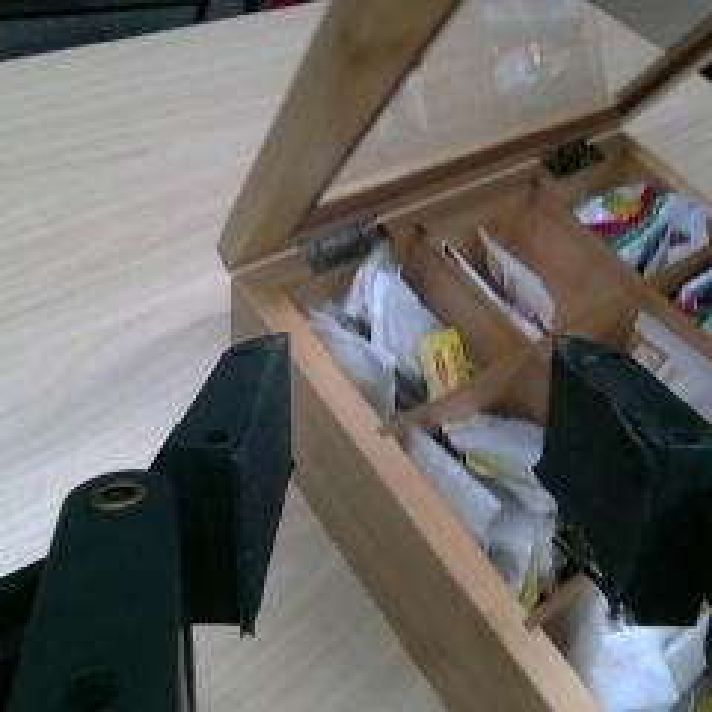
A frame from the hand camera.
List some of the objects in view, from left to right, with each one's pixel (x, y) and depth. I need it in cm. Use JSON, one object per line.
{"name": "white tea bag", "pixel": [357, 304], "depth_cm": 23.6}
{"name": "white tea bag", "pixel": [366, 366], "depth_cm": 22.2}
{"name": "white tea bag", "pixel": [399, 321], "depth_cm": 23.8}
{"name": "white tea bag", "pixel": [470, 499], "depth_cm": 19.8}
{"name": "white tea bag", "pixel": [511, 532], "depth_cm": 21.0}

